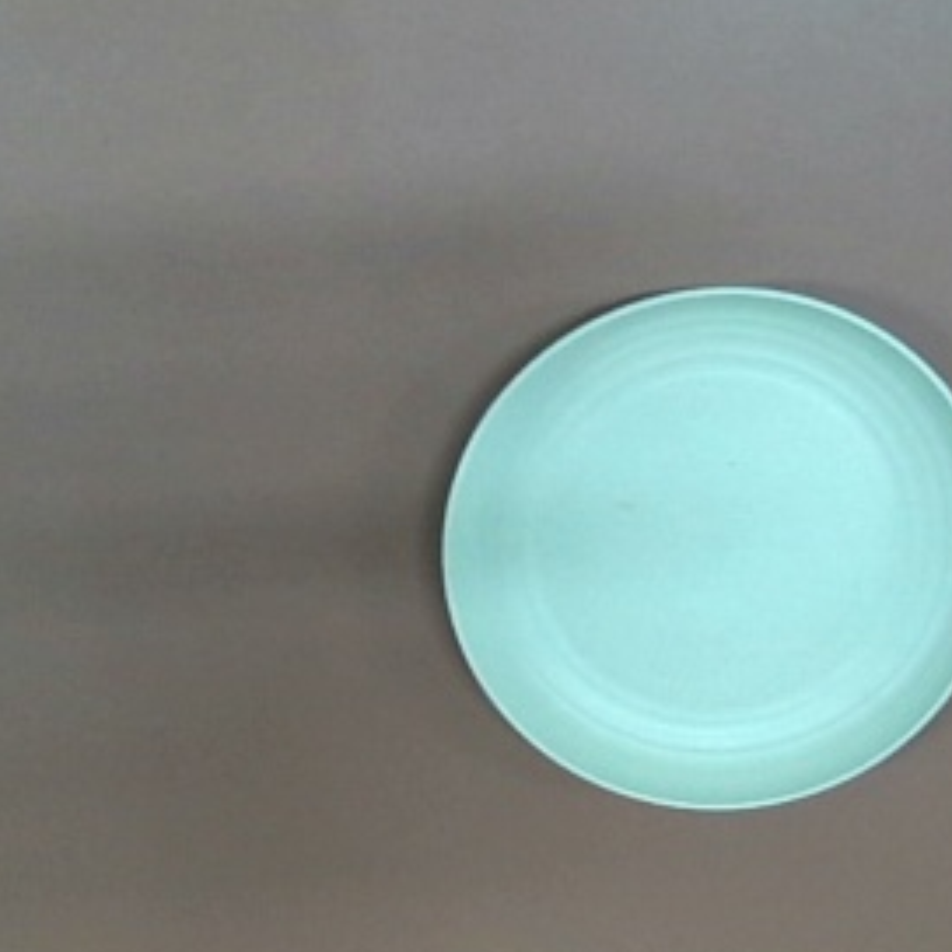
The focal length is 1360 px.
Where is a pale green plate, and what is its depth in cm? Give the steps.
Pixel: (726, 523)
Endpoints: (722, 288), (722, 806)
Size in the image = 806 - 288 = 518 px
Physical size ≈ 22.3 cm
Distance = focal length × physical size / size in the image = 1360 × 22.3 / 518 = 58.5 cm
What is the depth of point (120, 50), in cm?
50.4
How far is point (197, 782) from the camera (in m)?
0.621
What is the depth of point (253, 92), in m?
0.509
